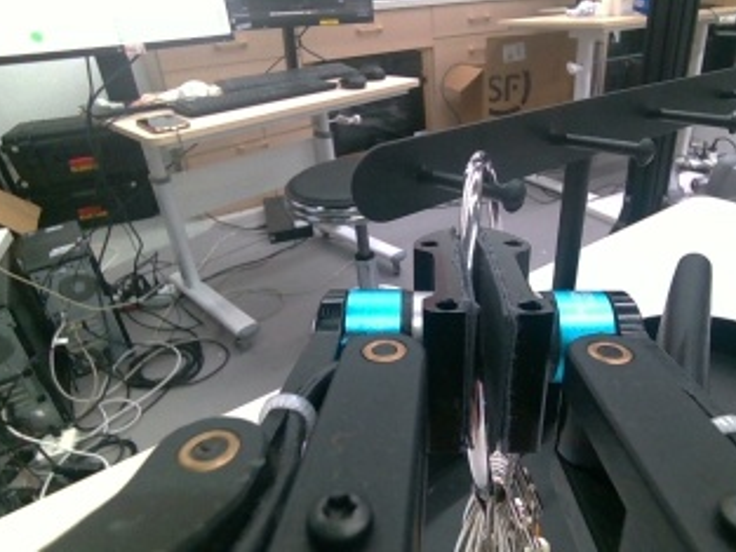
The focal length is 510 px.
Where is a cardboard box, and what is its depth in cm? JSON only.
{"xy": [520, 81], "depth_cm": 241.1}
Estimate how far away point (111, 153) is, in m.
2.193
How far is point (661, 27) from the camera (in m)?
1.142
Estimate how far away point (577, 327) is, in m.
0.085
